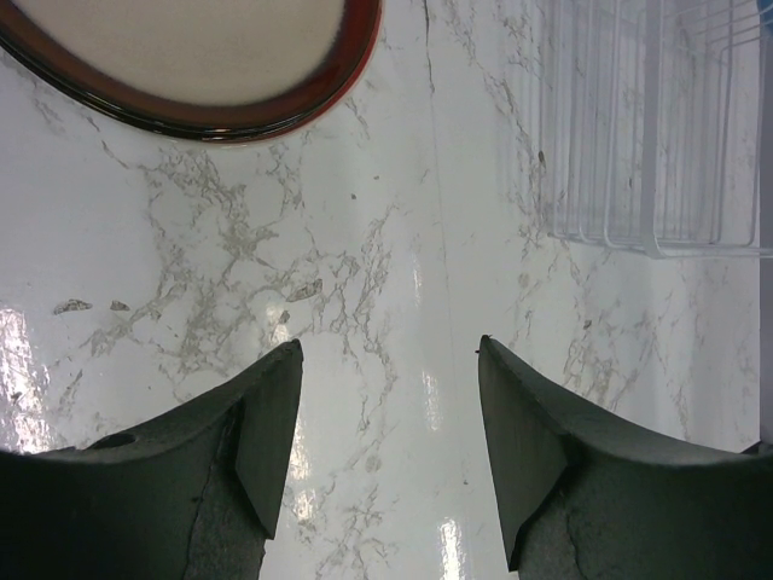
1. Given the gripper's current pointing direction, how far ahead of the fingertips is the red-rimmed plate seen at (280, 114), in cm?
Roughly 15.1 cm.
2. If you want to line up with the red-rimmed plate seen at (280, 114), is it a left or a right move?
My answer: left.
